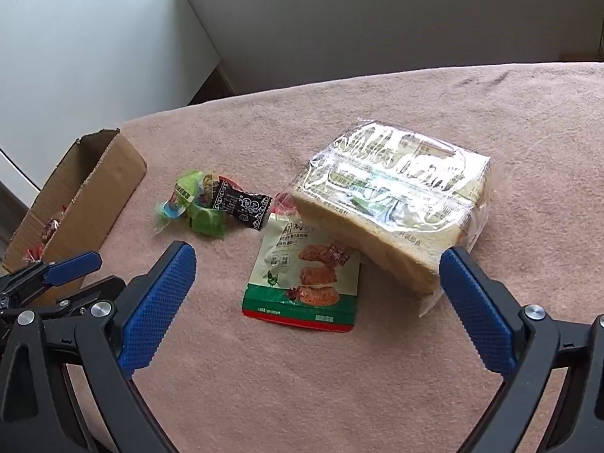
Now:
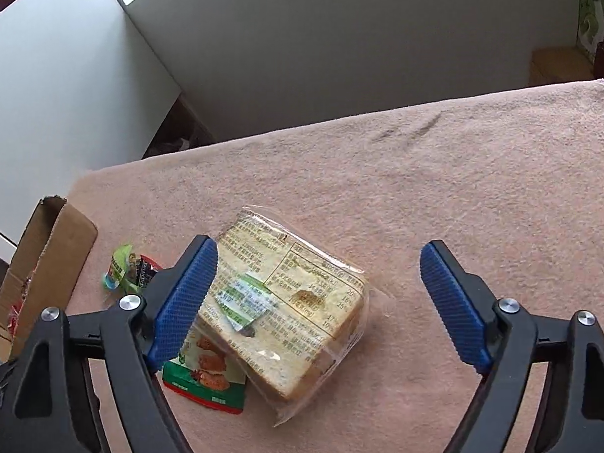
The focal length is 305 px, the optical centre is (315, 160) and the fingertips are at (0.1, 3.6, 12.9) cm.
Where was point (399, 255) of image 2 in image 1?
[495, 168]
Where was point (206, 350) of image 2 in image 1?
[311, 262]
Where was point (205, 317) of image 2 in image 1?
[334, 209]
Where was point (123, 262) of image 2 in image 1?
[194, 187]
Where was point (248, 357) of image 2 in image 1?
[391, 239]
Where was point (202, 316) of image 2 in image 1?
[329, 209]
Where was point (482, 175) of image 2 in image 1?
[547, 116]
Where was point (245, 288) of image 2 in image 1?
[375, 178]
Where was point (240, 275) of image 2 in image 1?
[368, 170]
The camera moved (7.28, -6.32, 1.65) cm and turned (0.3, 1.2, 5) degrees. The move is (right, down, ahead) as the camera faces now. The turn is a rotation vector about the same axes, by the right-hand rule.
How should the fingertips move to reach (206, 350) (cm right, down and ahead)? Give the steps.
Same point in image 1: (311, 262)
Lens distortion: too large to triangulate
Estimated depth ≈ 16.7 cm
Right of the camera ≈ -7.4 cm
Down from the camera ≈ 12.9 cm
Offset = (right, down, depth) − fingertips = (-7.4, 12.9, 16.7) − (0.1, 3.6, 12.9) = (-7.5, 9.3, 3.8) cm
Between the fingers? no
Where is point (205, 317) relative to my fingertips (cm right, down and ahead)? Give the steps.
Same point in image 1: (334, 209)
Lens distortion: too large to triangulate
Estimated depth ≈ 15.2 cm
Right of the camera ≈ -6.4 cm
Down from the camera ≈ 9.2 cm
Offset = (right, down, depth) − fingertips = (-6.4, 9.2, 15.2) − (0.1, 3.6, 12.9) = (-6.5, 5.6, 2.3) cm
Between the fingers? no
